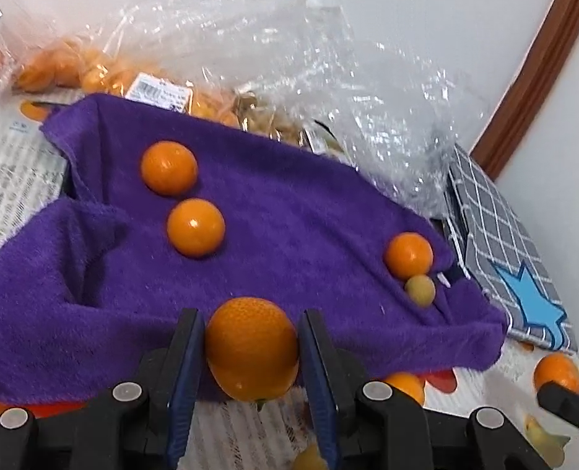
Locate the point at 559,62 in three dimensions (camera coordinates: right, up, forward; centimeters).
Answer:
(56.2, 33.7, 57.3)

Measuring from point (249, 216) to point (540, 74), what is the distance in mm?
696

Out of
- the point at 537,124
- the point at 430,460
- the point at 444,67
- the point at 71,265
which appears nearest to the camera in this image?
the point at 430,460

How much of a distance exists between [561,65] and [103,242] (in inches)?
33.14

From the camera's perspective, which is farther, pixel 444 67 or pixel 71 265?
pixel 444 67

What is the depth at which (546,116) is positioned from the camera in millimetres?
618

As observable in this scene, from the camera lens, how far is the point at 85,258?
0.161m

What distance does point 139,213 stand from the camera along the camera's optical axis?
0.228 meters

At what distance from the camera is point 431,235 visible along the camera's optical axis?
367mm

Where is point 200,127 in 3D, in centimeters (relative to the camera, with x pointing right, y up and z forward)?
(-7.3, 8.9, 30.1)

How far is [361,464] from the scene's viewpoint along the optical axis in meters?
0.070

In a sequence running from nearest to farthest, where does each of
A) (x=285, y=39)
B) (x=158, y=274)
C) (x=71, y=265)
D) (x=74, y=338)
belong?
(x=74, y=338), (x=71, y=265), (x=158, y=274), (x=285, y=39)

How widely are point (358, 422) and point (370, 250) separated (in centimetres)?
26.9

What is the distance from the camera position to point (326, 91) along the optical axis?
0.403m

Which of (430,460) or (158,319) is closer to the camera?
(430,460)

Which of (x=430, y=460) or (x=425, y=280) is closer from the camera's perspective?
(x=430, y=460)

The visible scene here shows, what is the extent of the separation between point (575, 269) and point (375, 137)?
0.477 metres

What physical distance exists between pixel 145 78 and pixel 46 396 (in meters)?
0.306

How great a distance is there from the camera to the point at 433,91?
1.114 ft

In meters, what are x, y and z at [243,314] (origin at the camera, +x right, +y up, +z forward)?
(-0.014, -0.025, 0.116)

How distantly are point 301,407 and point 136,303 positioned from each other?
3.96 inches

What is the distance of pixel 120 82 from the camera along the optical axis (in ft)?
1.048

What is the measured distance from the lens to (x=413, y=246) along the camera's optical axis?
31.4cm
